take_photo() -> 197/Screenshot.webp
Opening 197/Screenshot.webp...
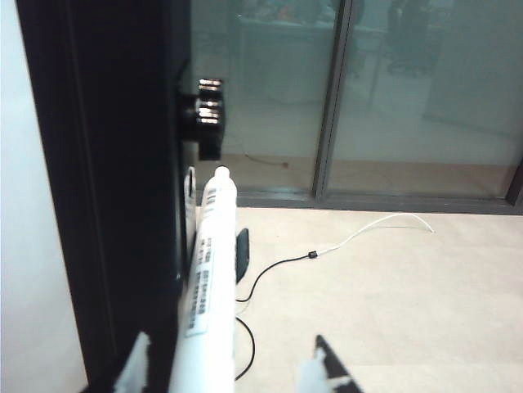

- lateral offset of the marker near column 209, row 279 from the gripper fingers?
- left 8 mm
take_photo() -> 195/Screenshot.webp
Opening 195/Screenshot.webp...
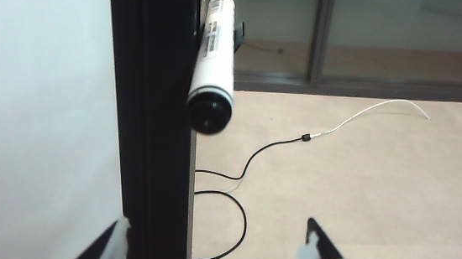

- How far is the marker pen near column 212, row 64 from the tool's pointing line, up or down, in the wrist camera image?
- up 13 mm
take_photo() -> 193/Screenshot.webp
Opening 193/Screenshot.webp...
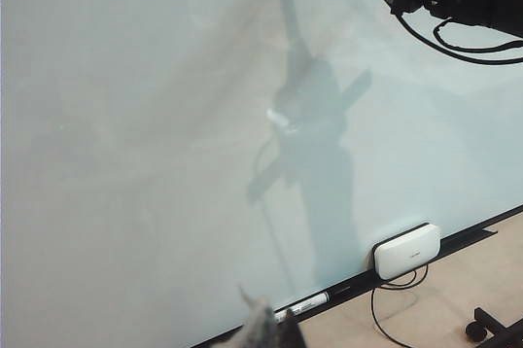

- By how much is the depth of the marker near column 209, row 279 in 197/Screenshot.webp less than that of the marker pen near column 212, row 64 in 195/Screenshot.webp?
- 29 mm
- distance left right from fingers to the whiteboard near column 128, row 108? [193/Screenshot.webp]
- left 205 mm
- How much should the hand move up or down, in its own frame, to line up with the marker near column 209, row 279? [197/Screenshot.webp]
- up 4 mm
